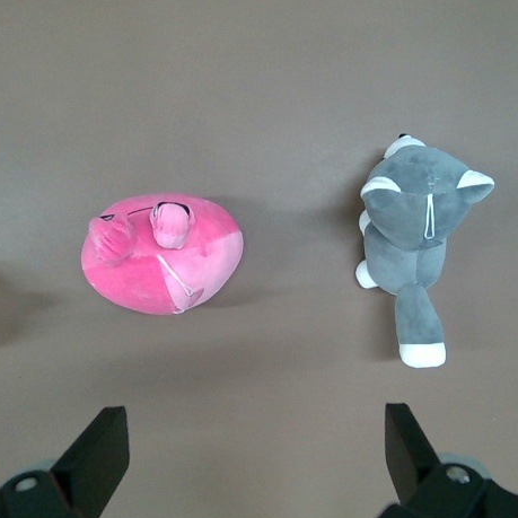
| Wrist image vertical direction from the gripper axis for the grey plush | Up |
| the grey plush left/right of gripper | Right |
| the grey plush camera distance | 453 millimeters |
